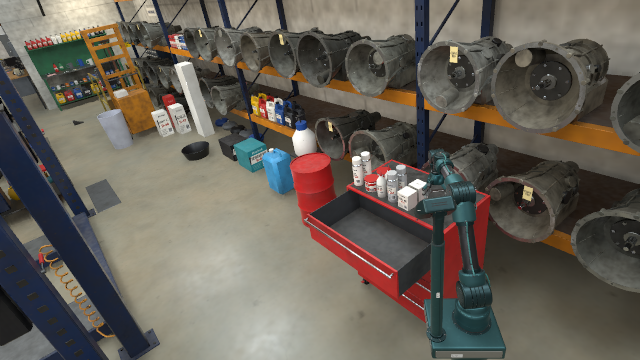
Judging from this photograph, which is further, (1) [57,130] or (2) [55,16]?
(2) [55,16]

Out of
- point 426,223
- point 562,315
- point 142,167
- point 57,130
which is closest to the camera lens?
point 426,223

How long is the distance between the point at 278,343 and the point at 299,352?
186 millimetres

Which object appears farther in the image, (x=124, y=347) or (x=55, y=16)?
(x=55, y=16)

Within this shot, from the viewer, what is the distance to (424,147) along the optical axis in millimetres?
2907

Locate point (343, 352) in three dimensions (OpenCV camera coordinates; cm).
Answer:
(16.6, 121.6, 258.5)

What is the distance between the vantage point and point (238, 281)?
3.336 metres

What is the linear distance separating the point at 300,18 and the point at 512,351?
4.361 meters

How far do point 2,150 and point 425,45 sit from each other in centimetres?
257.3

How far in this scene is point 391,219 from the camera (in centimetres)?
249.6

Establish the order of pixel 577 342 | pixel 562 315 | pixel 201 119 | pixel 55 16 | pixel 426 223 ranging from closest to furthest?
pixel 426 223 < pixel 577 342 < pixel 562 315 < pixel 201 119 < pixel 55 16

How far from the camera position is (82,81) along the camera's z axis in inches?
382.98

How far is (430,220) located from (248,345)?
1.666 m

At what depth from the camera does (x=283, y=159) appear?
4256 millimetres

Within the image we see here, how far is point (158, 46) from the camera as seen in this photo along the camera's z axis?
23.532 ft

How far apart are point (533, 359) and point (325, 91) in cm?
388.9

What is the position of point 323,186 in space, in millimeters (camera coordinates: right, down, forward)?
(34, 63, 3574)

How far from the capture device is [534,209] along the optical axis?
2.340 meters

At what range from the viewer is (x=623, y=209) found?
1.863 m

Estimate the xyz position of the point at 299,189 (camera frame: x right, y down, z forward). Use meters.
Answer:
(-0.202, 0.094, 3.622)

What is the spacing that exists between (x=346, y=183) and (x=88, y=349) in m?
2.997

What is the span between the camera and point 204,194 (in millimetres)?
4772

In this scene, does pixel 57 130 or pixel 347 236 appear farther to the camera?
pixel 57 130
